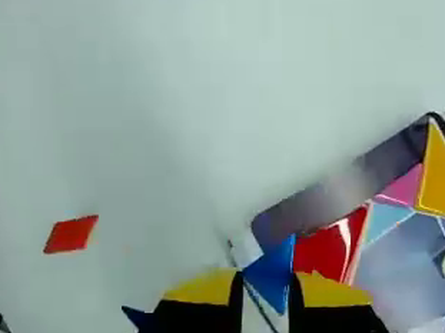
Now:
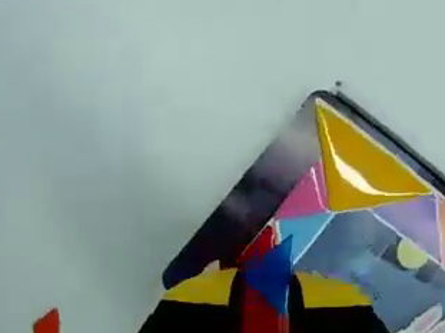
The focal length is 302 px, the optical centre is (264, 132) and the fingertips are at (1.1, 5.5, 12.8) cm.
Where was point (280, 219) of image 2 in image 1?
[375, 202]
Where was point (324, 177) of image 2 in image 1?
[418, 179]
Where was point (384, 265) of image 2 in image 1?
[432, 266]
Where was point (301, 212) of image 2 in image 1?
[394, 201]
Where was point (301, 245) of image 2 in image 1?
[380, 229]
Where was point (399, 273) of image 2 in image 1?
[439, 278]
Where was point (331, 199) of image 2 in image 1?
[418, 198]
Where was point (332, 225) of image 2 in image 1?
[410, 220]
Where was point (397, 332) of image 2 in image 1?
[409, 330]
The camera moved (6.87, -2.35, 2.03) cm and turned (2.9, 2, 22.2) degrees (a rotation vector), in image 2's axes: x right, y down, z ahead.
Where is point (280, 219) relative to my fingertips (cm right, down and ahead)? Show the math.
Match in image 1: (375, 202)
Lens distortion: too large to triangulate
Depth: about 15.8 cm
Right of the camera: about 0.9 cm
Down from the camera: about 4.7 cm
From the fingertips = (right, down, depth) - fingertips = (0.9, 4.7, 15.8) - (1.1, 5.5, 12.8) = (-0.2, -0.8, 3.0) cm
Between the fingers? no
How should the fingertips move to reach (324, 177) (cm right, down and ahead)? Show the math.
Match in image 1: (418, 179)
Lens distortion: too large to triangulate
Depth: about 16.2 cm
Right of the camera = (x - centre x) * depth / focal length = (324 - 264) * 16.2 / 302 = 3.2 cm
Down from the camera = (y - centre y) * depth / focal length = (177 - 132) * 16.2 / 302 = 2.4 cm
From the fingertips = (right, down, depth) - fingertips = (3.2, 2.4, 16.2) - (1.1, 5.5, 12.8) = (2.1, -3.1, 3.4) cm
Between the fingers? no
